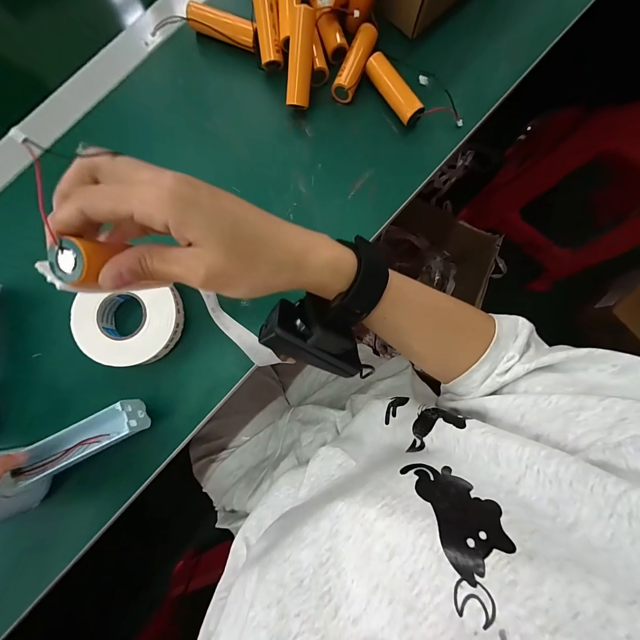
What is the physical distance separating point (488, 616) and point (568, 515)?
58mm

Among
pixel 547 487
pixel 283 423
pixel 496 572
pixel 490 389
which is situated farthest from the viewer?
pixel 283 423

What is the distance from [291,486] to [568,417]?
250mm

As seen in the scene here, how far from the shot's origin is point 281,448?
394 millimetres

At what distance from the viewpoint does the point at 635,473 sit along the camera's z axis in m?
0.135

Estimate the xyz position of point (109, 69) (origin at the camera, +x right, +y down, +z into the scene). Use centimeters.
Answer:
(-22.3, -26.6, 32.0)

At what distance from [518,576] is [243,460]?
36.4cm

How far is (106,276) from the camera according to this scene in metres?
0.145

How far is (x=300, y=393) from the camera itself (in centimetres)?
47.4

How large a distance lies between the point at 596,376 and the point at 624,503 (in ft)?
0.322

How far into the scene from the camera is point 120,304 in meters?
0.283

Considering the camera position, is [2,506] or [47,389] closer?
[2,506]

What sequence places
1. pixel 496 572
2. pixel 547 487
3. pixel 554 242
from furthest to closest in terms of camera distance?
pixel 554 242 > pixel 547 487 > pixel 496 572

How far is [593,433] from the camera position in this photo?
156mm

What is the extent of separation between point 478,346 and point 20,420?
39.9 cm

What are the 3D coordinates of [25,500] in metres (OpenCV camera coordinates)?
(-0.236, 0.144, 0.242)

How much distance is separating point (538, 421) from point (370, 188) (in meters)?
0.238

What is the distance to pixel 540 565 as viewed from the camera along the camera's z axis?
0.401 ft

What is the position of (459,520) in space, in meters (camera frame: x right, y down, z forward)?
(0.071, 0.102, 0.153)

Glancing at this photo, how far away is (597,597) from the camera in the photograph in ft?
0.354

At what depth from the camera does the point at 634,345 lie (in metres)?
0.847

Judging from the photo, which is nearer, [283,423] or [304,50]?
[304,50]

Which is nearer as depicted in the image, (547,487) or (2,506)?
(547,487)
